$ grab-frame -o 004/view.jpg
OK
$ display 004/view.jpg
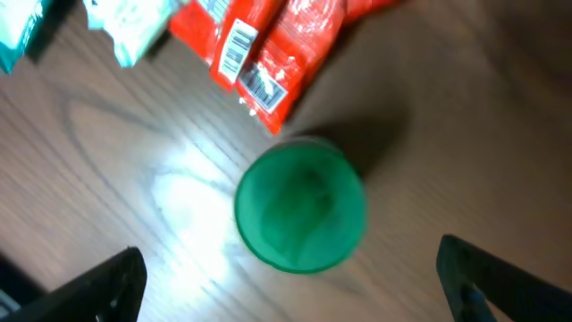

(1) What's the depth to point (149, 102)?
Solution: Roughly 23.0 cm
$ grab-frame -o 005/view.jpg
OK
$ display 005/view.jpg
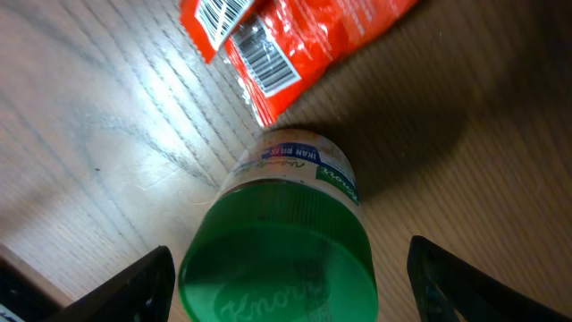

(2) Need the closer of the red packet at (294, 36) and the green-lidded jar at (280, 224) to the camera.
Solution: The green-lidded jar
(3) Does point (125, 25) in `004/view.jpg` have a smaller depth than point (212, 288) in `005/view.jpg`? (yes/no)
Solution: No
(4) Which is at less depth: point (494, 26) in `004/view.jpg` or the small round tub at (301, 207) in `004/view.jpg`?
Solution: The small round tub at (301, 207) in `004/view.jpg`
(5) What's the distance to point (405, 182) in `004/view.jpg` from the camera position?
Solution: Roughly 21.4 cm
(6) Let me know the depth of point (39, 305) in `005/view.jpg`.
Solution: Roughly 24.8 cm
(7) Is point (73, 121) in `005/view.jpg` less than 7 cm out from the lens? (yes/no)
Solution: No
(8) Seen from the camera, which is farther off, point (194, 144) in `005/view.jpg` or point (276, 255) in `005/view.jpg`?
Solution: Point (194, 144) in `005/view.jpg`
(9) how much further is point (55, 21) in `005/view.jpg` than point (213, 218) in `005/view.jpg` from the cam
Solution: Roughly 5.2 cm
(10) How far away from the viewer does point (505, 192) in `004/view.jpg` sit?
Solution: Roughly 20.5 cm
